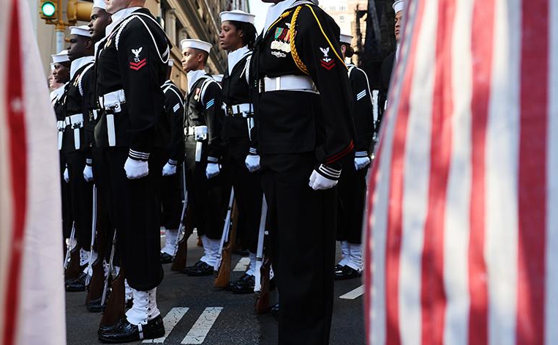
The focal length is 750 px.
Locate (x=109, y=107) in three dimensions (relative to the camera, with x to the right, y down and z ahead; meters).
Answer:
(-0.92, -0.35, 4.02)

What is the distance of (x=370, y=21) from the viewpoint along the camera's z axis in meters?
43.3

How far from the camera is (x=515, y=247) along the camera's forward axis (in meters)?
0.79

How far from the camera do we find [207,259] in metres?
6.76

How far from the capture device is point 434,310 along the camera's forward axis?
85 cm

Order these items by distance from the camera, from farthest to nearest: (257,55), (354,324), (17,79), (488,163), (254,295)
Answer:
1. (254,295)
2. (354,324)
3. (257,55)
4. (488,163)
5. (17,79)

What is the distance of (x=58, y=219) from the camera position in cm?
95

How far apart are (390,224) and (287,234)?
2.25 m

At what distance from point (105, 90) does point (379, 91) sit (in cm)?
465

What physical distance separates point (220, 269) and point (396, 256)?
4.89m

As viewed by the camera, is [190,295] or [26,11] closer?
[26,11]

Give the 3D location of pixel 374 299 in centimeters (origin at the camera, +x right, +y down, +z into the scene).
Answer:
(12, 15, 92)

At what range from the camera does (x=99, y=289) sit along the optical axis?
5088 mm

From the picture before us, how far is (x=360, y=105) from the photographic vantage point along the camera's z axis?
7250 mm

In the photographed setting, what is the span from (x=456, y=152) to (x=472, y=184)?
0.13ft

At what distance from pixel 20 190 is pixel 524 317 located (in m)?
0.52

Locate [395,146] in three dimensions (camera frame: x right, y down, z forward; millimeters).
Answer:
(140, -31, 898)

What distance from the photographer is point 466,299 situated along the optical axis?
0.82m

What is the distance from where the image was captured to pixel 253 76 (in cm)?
352

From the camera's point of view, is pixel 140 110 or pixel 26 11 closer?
pixel 26 11

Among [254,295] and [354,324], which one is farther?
[254,295]

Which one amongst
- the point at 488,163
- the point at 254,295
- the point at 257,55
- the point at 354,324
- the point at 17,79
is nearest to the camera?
the point at 17,79

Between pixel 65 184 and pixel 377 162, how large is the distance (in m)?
6.60
